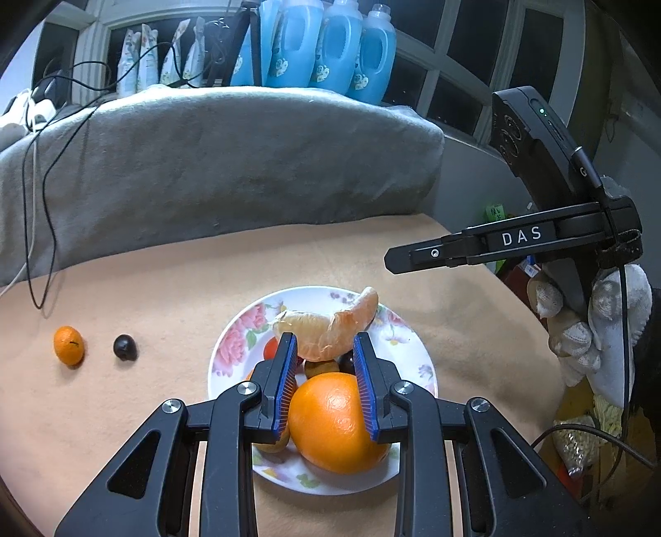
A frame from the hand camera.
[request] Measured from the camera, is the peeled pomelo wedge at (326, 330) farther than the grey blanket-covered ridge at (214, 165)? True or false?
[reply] False
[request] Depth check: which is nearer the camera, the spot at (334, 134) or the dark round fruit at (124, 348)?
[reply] The dark round fruit at (124, 348)
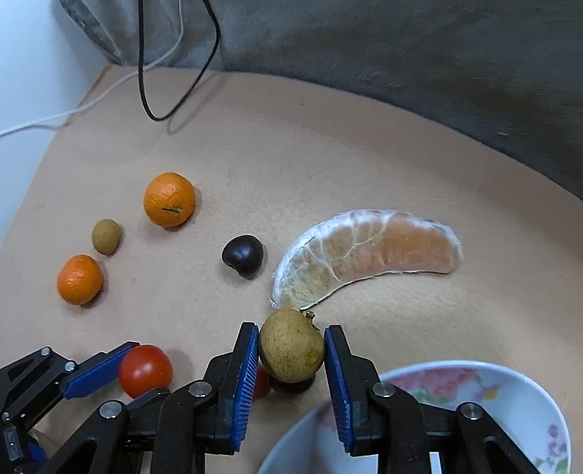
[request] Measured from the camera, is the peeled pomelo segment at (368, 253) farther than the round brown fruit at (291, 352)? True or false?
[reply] True
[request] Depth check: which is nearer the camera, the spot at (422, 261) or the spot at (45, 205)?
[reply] The spot at (422, 261)
